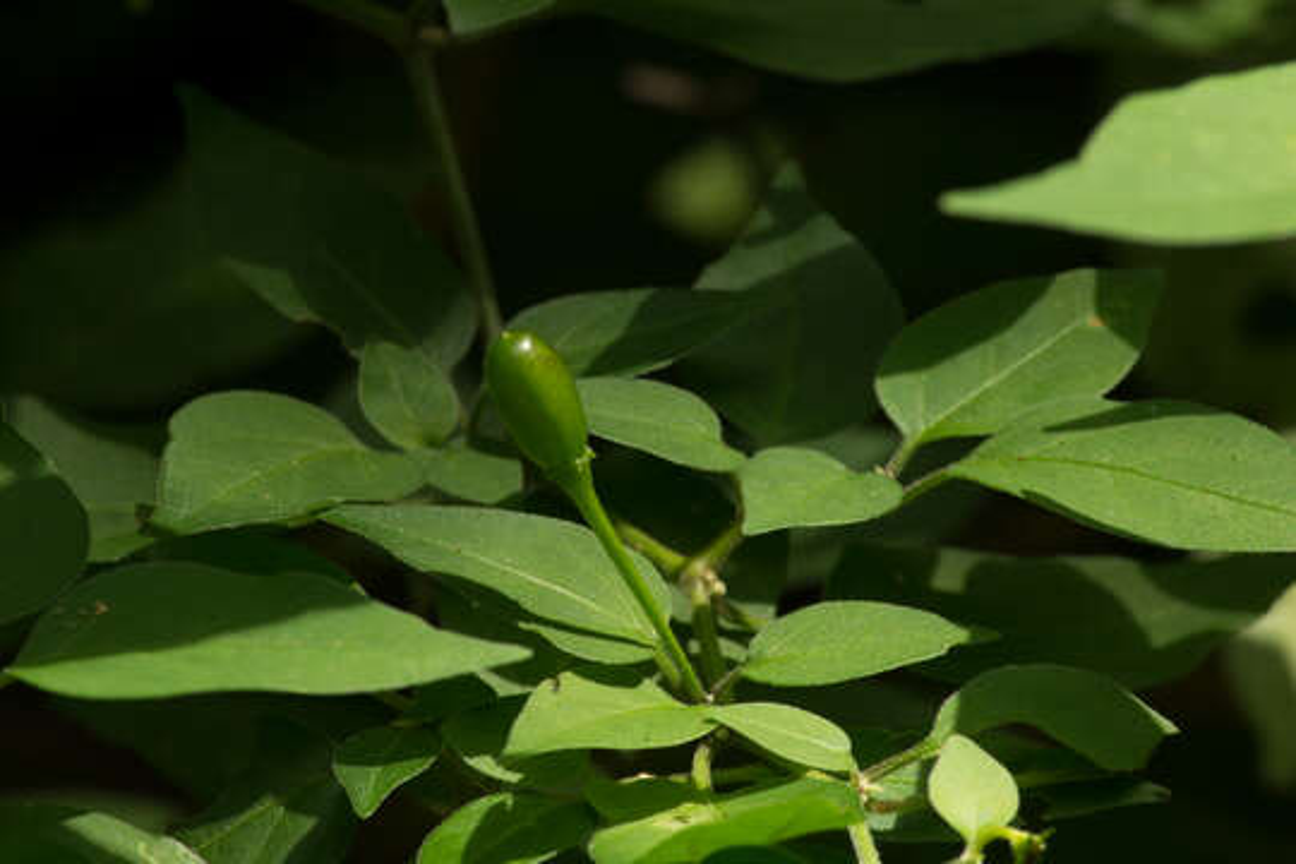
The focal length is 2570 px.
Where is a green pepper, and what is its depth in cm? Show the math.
Location: (538, 404)
Edge pixels: (505, 332), (572, 474)
Apparent span = √((572 − 505)² + (474 − 332)²) = 157 px
Actual span ≈ 1.0 cm
Distance from the camera = focal length × actual span / apparent span = 2570 × 1.0 / 157 = 16.4 cm
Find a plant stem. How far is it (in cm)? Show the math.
Location: (454, 186)
Edge pixels: (416, 46), (495, 337)
Apparent span = √((495 − 416)² + (337 − 46)²) = 302 px
Actual span ≈ 2.7 cm
Distance from the camera = focal length × actual span / apparent span = 2570 × 2.7 / 302 = 23.0 cm
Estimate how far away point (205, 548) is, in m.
0.18
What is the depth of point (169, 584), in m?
0.15
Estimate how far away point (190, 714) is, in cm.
21.7
